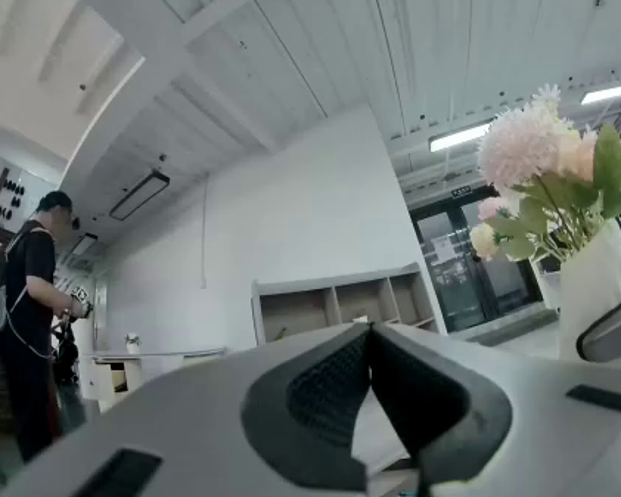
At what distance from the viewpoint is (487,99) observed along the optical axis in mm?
1654

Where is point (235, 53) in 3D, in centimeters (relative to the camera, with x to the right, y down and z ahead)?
(-63.4, -137.7, 128.3)

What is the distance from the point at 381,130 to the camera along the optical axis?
2.15 meters

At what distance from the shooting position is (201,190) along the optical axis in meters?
2.58

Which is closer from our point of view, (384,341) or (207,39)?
(384,341)

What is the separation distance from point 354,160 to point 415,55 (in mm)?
1081

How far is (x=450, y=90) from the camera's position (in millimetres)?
1607

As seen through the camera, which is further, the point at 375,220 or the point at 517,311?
the point at 517,311

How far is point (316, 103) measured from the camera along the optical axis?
5.890ft

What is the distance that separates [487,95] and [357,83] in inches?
61.97

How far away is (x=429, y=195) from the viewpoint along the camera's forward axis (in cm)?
322.6

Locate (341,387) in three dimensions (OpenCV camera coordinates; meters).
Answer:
(0.010, 0.058, 0.086)

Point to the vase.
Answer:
(596, 283)

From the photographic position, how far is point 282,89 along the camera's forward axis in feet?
5.33

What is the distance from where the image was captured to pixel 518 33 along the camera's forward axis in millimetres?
849

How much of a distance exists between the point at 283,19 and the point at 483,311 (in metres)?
4.56

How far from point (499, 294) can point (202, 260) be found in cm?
437.0

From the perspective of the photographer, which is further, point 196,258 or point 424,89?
point 196,258
